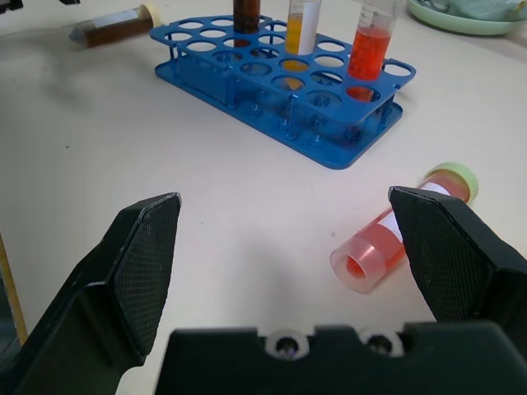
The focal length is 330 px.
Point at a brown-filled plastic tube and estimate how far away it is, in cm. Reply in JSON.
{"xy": [111, 25], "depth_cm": 38.5}
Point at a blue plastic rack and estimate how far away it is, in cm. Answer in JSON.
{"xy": [280, 86], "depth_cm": 26.6}
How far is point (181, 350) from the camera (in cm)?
4.9
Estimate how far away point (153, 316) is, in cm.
7.6
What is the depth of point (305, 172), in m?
0.257
